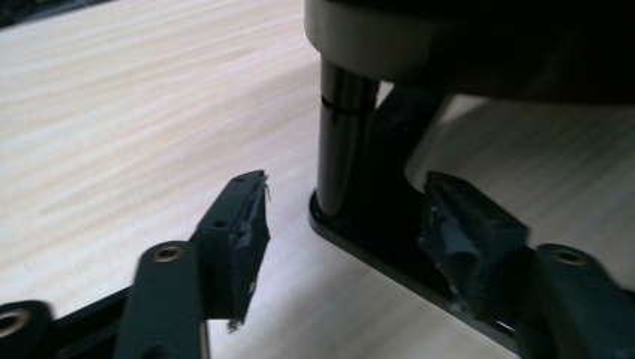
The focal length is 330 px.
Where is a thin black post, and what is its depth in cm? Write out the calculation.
Pixel: (340, 141)
Edge pixels: (319, 135), (367, 136)
Span in the image = √((367 - 319)² + (136 - 135)²) = 48 px
Physical span ≈ 1.5 cm
Distance from the camera = focal length × physical span / span in the image = 330 × 1.5 / 48 = 10.3 cm
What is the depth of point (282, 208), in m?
0.16
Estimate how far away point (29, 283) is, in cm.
13.9
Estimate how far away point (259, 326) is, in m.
0.13
